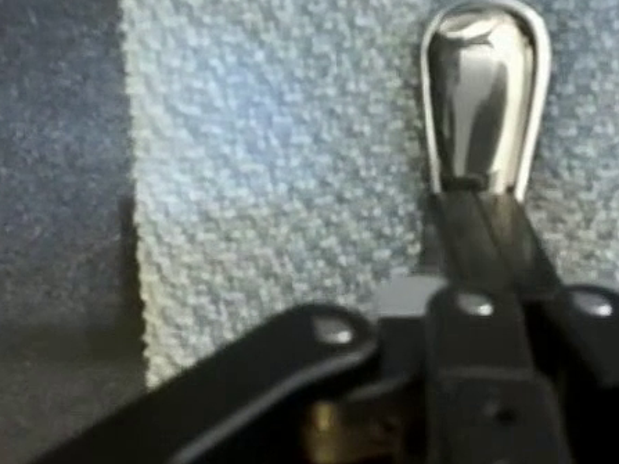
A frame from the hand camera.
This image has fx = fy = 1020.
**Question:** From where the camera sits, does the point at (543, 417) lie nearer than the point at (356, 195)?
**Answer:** yes

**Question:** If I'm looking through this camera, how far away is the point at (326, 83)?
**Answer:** around 17.6 centimeters

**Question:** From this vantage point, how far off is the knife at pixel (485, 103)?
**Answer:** around 17.3 centimeters

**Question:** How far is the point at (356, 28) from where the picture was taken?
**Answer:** around 17.5 centimeters

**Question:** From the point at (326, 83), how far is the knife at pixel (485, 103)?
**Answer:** around 2.8 centimeters

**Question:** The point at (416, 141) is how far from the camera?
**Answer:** around 18.0 centimeters

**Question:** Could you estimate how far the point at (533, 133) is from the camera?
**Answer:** around 17.7 centimeters

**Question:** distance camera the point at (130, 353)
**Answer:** around 19.2 centimeters

